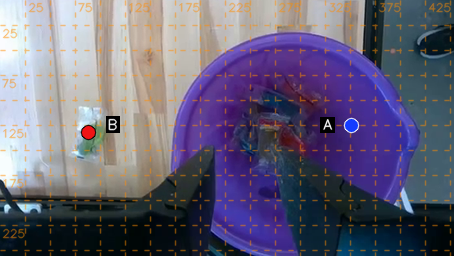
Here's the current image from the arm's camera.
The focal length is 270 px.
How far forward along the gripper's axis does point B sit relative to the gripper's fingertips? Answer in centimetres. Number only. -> 20.9
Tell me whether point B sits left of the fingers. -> yes
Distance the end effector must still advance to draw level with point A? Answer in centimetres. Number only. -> 11.5
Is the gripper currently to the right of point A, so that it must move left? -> no
